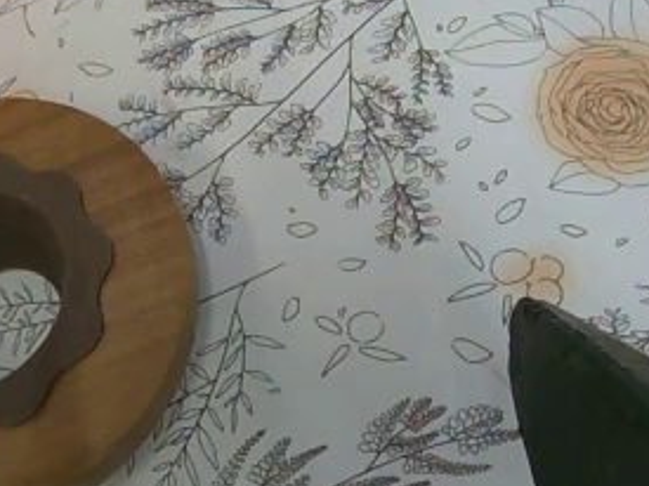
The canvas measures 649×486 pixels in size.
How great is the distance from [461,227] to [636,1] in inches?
3.21

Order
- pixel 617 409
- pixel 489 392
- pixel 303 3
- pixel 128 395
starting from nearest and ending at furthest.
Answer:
pixel 617 409, pixel 128 395, pixel 489 392, pixel 303 3

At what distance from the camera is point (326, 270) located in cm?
22.2

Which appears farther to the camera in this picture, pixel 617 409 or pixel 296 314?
pixel 296 314

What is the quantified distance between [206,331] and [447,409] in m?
0.058

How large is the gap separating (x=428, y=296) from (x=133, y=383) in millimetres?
72

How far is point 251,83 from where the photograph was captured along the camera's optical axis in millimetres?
245

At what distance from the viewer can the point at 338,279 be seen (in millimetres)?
221

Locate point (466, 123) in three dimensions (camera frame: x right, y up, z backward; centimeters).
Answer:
(3.5, 3.0, -23.6)

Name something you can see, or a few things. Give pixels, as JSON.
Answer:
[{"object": "dark wooden ring", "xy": [145, 284]}]

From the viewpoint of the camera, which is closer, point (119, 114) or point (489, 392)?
point (489, 392)

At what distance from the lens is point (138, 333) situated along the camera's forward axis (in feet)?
0.622

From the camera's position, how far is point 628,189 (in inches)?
8.88

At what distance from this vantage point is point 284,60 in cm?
24.8

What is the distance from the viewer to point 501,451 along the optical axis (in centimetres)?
20.2

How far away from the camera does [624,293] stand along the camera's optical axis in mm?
215

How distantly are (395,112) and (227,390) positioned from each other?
83 millimetres

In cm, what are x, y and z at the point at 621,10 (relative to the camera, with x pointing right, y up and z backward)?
(7.8, 6.1, -24.7)
